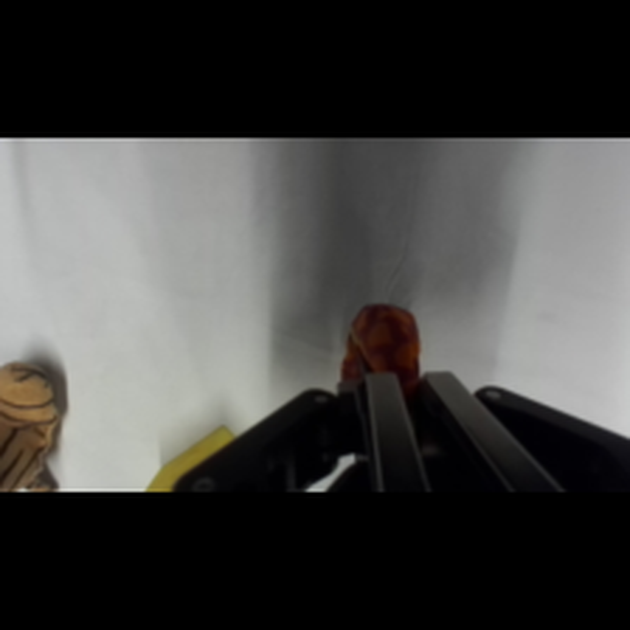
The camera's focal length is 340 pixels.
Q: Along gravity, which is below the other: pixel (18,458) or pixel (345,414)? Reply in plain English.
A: It's pixel (18,458).
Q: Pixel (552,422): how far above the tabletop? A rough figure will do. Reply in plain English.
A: It's 11 cm up.
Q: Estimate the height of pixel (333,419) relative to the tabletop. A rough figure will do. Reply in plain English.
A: Its height is 10 cm.
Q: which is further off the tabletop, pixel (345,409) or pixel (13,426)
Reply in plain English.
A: Pixel (345,409) is higher.
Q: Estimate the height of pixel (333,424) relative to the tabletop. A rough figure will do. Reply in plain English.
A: Its height is 10 cm.
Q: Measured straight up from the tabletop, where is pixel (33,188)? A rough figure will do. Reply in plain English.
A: Its height is 0 cm.
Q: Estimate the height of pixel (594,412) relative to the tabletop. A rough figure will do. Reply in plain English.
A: It's 0 cm up.
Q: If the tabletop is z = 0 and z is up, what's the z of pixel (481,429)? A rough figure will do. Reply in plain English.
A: Its height is 12 cm.
